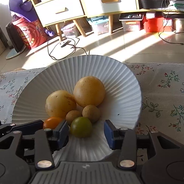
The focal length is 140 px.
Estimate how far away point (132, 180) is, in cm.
4.4
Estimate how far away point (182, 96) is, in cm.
19.2
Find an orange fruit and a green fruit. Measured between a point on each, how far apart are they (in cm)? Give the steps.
Orange fruit: pixel (52, 122), depth ≈ 17.9 cm
Green fruit: pixel (81, 127), depth ≈ 17.0 cm
Difference across the image ≈ 4.0 cm
Depth difference = 17.9 - 17.0 = 0.9 cm
Total distance = √(difference across the image² + depth difference²) = √(4.0² + 0.9²) = 4.1 cm
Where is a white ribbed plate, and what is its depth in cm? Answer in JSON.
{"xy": [120, 79], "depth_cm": 21.4}
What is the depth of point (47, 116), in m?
0.23
